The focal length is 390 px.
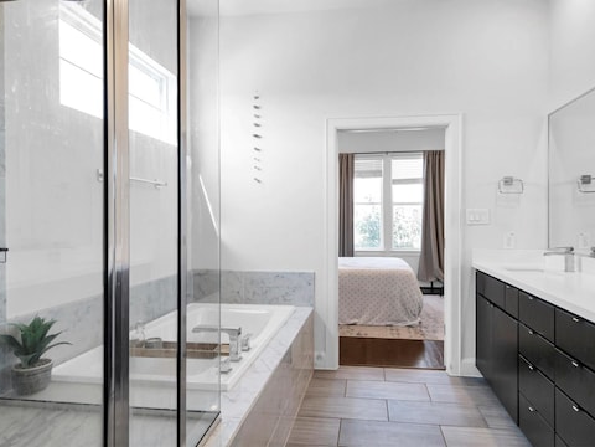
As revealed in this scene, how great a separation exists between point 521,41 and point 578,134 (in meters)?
0.91

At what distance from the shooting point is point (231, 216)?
328 cm

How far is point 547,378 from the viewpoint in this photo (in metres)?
1.69

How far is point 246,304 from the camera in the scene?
3132 mm

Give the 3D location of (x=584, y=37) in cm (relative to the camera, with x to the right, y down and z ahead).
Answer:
(185, -120, 235)

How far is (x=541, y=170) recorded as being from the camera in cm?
278

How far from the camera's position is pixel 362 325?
420cm

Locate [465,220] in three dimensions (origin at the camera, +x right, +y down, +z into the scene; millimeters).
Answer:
(1296, -24, 2874)

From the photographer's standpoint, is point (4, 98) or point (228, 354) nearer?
point (4, 98)

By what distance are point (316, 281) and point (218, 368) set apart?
1.61 m

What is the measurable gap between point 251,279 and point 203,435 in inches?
72.3

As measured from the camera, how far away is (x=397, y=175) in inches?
255

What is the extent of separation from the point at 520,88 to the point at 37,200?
3084 millimetres

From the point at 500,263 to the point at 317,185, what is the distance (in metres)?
1.51

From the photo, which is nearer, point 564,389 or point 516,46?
point 564,389

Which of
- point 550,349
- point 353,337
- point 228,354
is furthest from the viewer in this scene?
point 353,337

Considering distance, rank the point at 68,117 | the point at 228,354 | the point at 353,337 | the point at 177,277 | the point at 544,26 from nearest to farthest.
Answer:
1. the point at 68,117
2. the point at 177,277
3. the point at 228,354
4. the point at 544,26
5. the point at 353,337

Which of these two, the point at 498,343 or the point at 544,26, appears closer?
the point at 498,343

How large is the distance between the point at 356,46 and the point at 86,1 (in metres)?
2.36

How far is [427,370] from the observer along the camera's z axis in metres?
2.96

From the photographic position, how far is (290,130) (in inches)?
124

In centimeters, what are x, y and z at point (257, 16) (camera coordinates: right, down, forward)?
(-32, -169, 320)

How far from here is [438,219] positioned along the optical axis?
6.15 m
